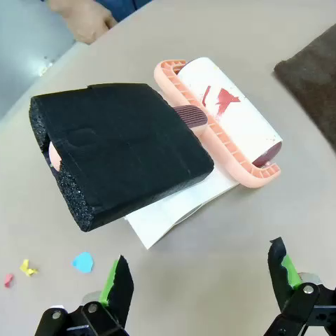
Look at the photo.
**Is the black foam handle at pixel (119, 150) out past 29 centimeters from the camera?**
no

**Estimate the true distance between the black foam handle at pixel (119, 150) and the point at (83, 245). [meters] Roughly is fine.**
0.18 meters

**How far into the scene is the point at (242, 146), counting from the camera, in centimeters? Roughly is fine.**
18 centimeters

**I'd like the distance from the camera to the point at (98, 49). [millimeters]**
298 millimeters

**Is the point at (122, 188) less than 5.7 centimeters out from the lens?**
no

